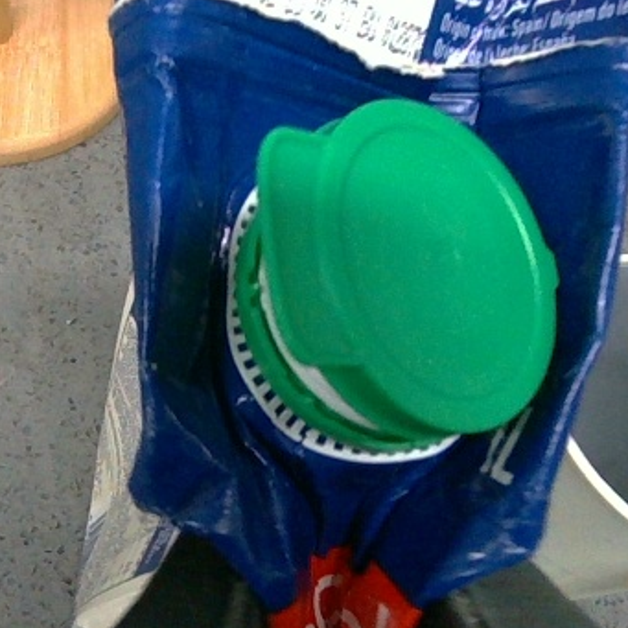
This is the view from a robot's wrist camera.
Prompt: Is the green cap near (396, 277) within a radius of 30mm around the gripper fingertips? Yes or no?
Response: No.

